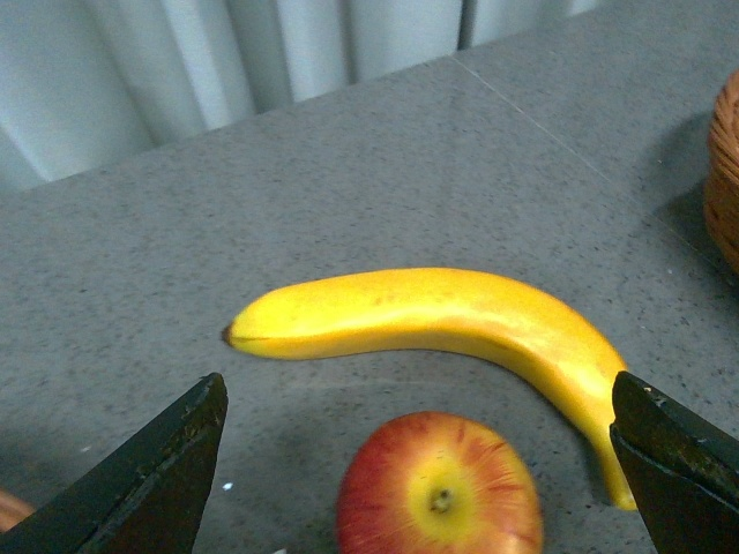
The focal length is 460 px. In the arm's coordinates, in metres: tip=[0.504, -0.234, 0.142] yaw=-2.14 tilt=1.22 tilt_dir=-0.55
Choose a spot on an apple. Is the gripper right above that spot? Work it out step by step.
Apple: pixel (434, 485)
Going straight down, the gripper lands at: (402, 459)
Gap right in the image ≈ 0.010 m
Gap up in the image ≈ -0.007 m
Image right, in the arm's axes = (cos(yaw), sin(yaw)) = (cos(-2.14), sin(-2.14)) = (-0.539, -0.842)
Image up, in the arm's axes = (-sin(yaw), cos(yaw)) = (0.842, -0.539)
Move = gap right × image right + gap up × image up = 0.010 × (-0.539, -0.842) + (-0.007) × (0.842, -0.539) = (-0.011, -0.005) m
Goal = tip + move = (0.504, -0.234) + (-0.011, -0.005) = (0.493, -0.239) m
Distance to move = √((-0.011)² + (-0.005)²) = 0.012 m
Lined up (within 0.02 m)? 0.012 < 0.02, so yes
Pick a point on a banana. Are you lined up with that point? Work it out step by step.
Banana: pixel (493, 317)
Going straight down, the gripper lands at: (402, 459)
Gap right in the image ≈ 0.043 m
Gap up in the image ≈ 0.070 m
Image right, in the arm's axes = (cos(yaw), sin(yaw)) = (cos(-2.14), sin(-2.14)) = (-0.539, -0.842)
Image up, in the arm's axes = (-sin(yaw), cos(yaw)) = (0.842, -0.539)
Move = gap right × image right + gap up × image up = 0.043 × (-0.539, -0.842) + 0.070 × (0.842, -0.539) = (0.036, -0.074) m
Goal = tip + move = (0.504, -0.234) + (0.036, -0.074) = (0.540, -0.308) m
Distance to move = √(0.036² + (-0.074)²) = 0.082 m
Lined up (within 0.02 m)? 0.082 ≥ 0.02, so no
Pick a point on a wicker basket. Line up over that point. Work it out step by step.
Wicker basket: pixel (722, 184)
Going straight down, the gripper lands at: (402, 459)
Gap right in the image ≈ 0.168 m
Gap up in the image ≈ 0.142 m
Image right, in the arm's axes = (cos(yaw), sin(yaw)) = (cos(-2.14), sin(-2.14)) = (-0.539, -0.842)
Image up, in the arm's axes = (-sin(yaw), cos(yaw)) = (0.842, -0.539)
Move = gap right × image right + gap up × image up = 0.168 × (-0.539, -0.842) + 0.142 × (0.842, -0.539) = (0.029, -0.218) m
Goal = tip + move = (0.504, -0.234) + (0.029, -0.218) = (0.533, -0.452) m
Distance to move = √(0.029² + (-0.218)²) = 0.220 m
Lined up already (within 0.02 m)? 0.220 ≥ 0.02, so no
